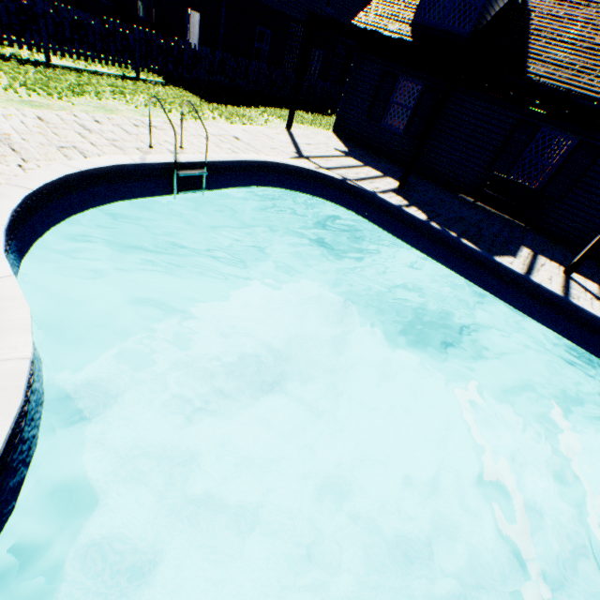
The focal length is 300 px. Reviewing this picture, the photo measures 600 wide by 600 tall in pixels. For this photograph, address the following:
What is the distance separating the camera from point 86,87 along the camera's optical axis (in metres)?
7.96

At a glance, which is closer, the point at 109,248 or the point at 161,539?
the point at 161,539

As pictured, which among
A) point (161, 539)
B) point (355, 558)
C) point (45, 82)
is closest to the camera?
point (161, 539)

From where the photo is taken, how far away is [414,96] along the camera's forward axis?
10961mm

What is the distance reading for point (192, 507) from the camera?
12.9ft

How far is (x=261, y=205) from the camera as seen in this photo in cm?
826

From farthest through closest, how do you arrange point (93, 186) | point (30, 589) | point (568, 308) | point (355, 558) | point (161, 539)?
point (568, 308) → point (93, 186) → point (355, 558) → point (161, 539) → point (30, 589)

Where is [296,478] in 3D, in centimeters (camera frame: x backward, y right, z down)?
(-454, -5, 270)

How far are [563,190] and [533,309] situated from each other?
5.35 meters

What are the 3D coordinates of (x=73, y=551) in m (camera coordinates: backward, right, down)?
(-3.33, -2.51, 2.80)

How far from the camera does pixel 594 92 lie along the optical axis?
8047mm

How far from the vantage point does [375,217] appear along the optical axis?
26.2 feet

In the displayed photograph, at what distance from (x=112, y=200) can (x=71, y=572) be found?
522 centimetres

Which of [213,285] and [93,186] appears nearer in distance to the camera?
[93,186]

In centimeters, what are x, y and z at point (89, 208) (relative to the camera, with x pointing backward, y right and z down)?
(-501, -352, -153)

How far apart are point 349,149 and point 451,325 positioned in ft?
24.8

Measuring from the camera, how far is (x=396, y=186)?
9188 mm

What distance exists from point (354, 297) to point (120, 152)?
6312 mm

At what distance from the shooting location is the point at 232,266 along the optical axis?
8.05 metres

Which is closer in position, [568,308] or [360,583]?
[360,583]

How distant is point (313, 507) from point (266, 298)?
448cm

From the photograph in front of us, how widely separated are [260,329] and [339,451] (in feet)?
9.54

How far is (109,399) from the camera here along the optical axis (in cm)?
463
